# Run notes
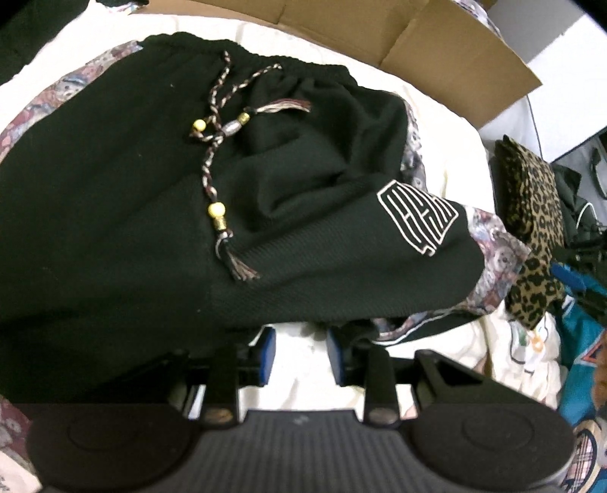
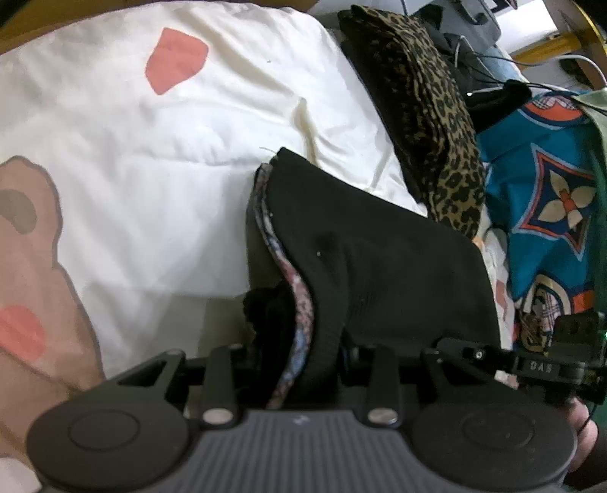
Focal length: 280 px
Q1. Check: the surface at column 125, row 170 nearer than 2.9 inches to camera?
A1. no

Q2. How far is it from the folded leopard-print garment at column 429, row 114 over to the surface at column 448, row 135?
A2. 1.2 inches

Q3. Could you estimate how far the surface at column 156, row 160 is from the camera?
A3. 5.7 inches

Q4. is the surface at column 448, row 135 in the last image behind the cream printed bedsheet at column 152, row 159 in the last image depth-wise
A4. yes

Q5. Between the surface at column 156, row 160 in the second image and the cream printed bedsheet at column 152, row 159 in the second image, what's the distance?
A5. 0.1 inches

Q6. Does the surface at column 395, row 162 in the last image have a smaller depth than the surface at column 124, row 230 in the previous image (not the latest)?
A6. no

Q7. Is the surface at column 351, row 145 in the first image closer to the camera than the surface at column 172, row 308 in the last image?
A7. no

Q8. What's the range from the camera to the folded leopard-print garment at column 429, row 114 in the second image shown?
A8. 9.4 inches

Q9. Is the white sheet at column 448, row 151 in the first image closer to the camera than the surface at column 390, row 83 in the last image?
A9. no

